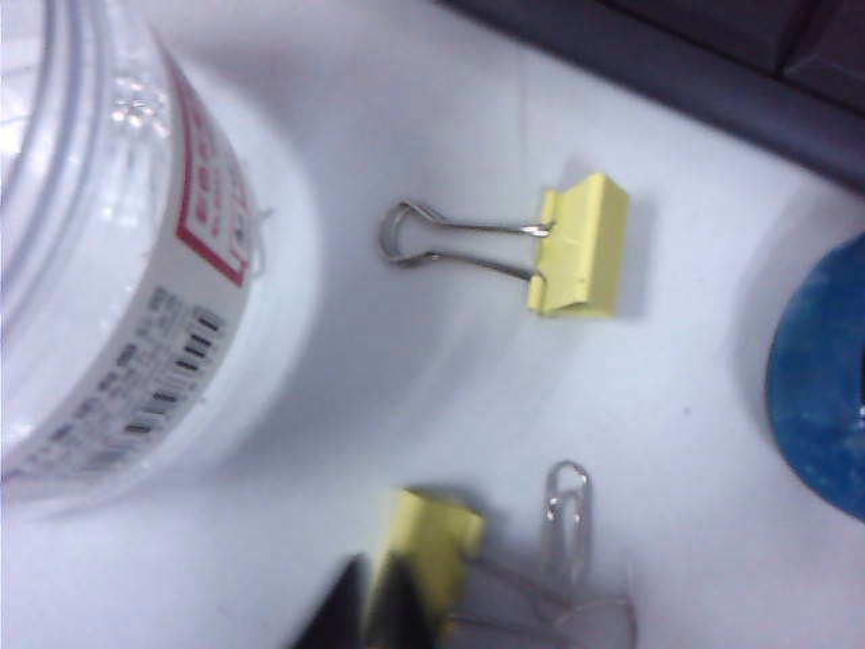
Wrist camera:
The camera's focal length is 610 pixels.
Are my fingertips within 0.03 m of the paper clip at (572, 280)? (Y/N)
N
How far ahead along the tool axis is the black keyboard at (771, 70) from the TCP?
Around 2.4 in to go.
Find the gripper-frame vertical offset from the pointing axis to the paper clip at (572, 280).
The up/down move of the end effector in its own frame that lines it up with the paper clip at (572, 280) is 1.1 in up.
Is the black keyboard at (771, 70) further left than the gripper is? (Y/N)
N
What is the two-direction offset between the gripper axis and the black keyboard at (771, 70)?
It's 2.7 in to the right and 2.4 in up in the gripper's frame.
